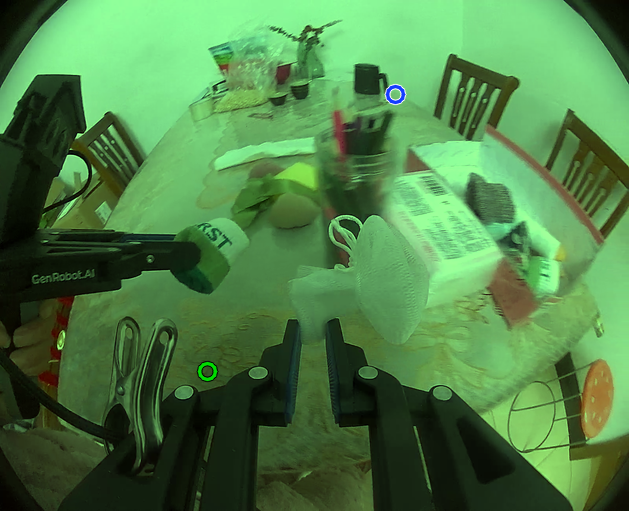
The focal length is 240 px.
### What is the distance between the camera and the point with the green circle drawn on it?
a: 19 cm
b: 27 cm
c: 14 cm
a: 19 cm

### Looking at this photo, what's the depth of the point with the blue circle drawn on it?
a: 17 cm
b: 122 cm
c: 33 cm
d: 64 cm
d: 64 cm

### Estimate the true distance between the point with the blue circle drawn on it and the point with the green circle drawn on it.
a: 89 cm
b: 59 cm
a: 89 cm

